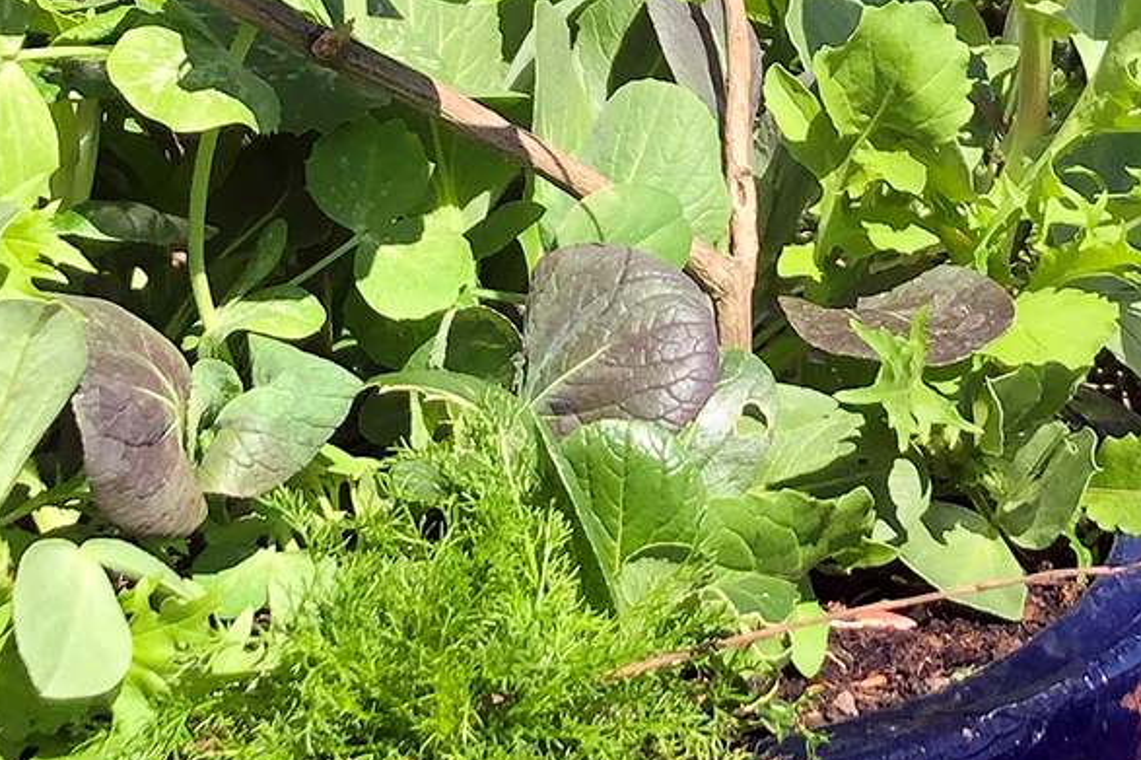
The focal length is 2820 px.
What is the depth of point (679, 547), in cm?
58.7
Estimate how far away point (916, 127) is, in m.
0.669
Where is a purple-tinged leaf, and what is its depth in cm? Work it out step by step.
Position in the image: (137, 426)
Opposite edges: (109, 300), (156, 533)
Apparent size = sqrt((156 - 109)^2 + (533 - 300)^2) = 238 px
Actual size: about 4.9 cm
Depth = focal length * actual size / apparent size = 2820 * 4.9 / 238 = 58.1 cm
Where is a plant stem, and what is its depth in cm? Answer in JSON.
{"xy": [214, 138], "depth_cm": 65.9}
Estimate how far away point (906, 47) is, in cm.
65.6
